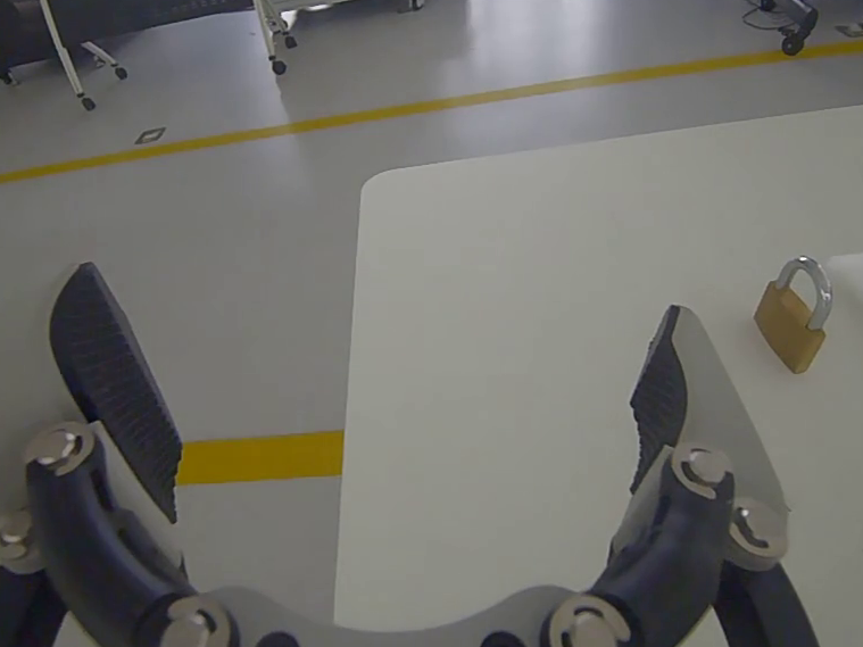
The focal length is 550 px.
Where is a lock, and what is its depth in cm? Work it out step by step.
Position in the image: (795, 331)
Endpoints: (762, 295), (823, 325)
Span in pixels = sqrt((823 - 762)^2 + (325 - 295)^2) = 68 px
Real span ≈ 3.8 cm
Distance = focal length * real span / span in pixels = 550 * 3.8 / 68 = 30.7 cm
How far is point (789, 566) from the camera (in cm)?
23.9
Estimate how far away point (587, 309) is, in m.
0.362
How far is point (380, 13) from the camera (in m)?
3.018
